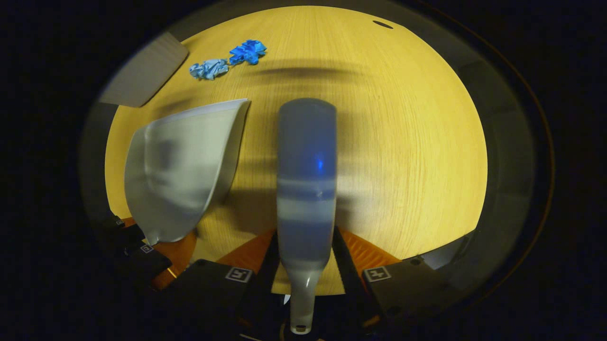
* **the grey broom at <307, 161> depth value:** 81 mm
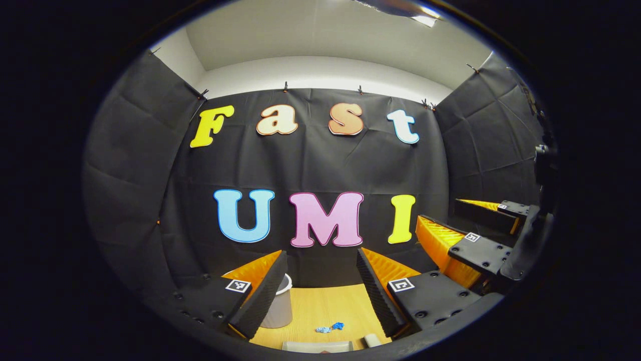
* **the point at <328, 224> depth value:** 540 mm
